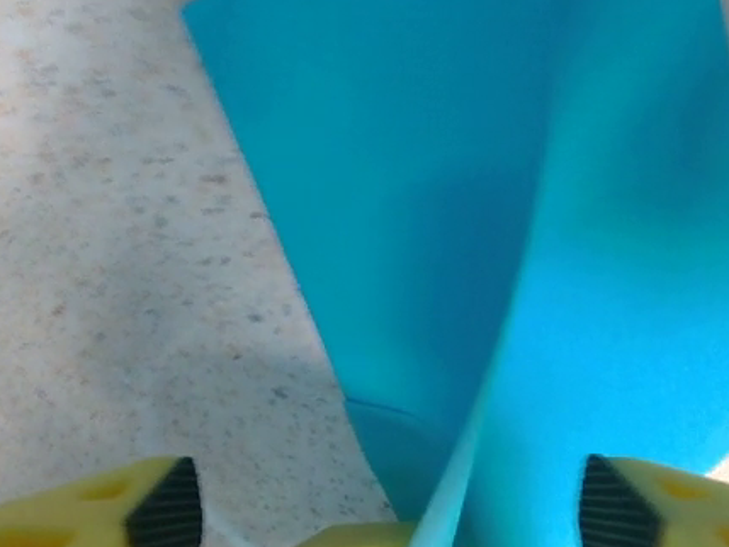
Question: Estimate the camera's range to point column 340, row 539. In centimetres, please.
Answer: About 15.4 cm

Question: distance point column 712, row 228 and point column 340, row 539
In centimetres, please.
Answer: About 10.4 cm

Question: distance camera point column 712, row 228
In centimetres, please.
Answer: About 10.6 cm

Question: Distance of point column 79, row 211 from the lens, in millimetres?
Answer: About 191 mm

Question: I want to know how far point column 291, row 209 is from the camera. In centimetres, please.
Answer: About 14.9 cm

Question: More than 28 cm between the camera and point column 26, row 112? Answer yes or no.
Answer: No

